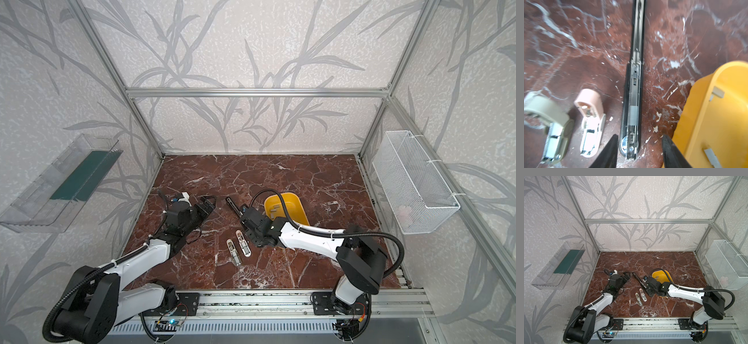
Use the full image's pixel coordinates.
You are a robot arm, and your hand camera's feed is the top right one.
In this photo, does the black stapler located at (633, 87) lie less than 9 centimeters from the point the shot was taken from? no
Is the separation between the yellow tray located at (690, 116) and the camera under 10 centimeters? no
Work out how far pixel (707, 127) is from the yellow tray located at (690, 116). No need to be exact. 7 centimeters
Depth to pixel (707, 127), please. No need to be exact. 18 centimeters
